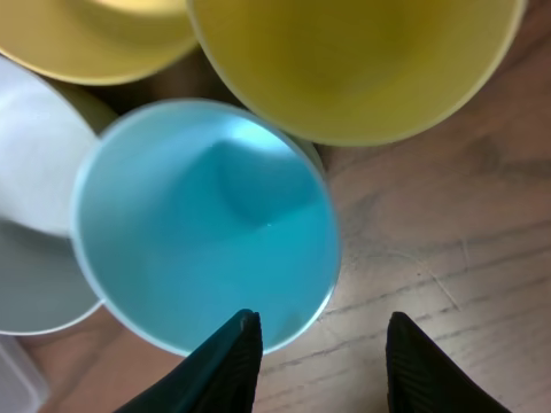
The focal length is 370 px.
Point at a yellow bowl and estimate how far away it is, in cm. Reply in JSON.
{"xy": [354, 69], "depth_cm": 16.3}
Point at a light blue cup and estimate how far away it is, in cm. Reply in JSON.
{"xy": [206, 236], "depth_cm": 15.9}
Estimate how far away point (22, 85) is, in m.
0.17
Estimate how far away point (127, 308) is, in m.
0.11
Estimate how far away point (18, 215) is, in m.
0.20
